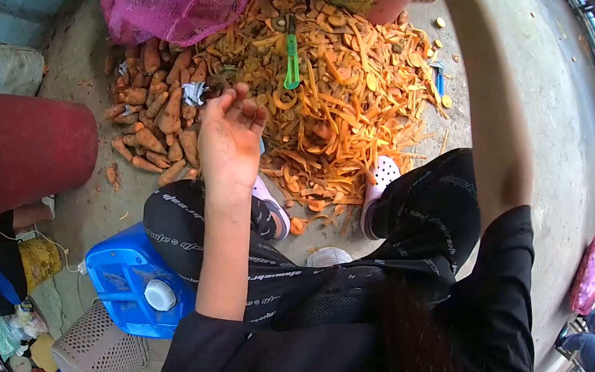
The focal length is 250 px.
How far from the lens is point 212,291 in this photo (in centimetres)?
27.2

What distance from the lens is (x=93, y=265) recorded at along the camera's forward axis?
411 millimetres

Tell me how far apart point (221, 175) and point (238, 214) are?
49mm

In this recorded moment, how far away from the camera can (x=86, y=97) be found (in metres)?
0.698

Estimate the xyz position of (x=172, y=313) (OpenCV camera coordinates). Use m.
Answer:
(-0.275, 0.285, 0.438)

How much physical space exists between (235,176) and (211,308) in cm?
18.1

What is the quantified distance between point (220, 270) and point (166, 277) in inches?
10.42

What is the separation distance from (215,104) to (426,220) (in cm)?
34.0

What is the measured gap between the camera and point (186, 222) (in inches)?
11.46

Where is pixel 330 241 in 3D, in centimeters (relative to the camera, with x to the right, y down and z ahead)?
(10.3, 16.9, 73.9)

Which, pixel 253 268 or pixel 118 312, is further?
pixel 118 312

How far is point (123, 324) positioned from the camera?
43.5cm

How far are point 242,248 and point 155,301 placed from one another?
307 mm

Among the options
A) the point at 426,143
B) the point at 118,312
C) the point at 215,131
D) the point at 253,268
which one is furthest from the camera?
the point at 426,143

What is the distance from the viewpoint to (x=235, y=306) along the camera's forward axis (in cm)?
30.2

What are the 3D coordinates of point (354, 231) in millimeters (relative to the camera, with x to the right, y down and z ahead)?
(177, 139, 733)

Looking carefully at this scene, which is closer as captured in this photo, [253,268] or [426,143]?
[253,268]

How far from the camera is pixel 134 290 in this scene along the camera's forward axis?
0.418 meters

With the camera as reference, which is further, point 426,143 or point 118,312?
point 426,143

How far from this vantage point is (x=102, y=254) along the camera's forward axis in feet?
1.321

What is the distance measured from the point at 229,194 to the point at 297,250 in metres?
0.535

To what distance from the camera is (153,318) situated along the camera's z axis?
42.8cm

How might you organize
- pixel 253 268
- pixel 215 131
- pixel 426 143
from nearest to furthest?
1. pixel 215 131
2. pixel 253 268
3. pixel 426 143
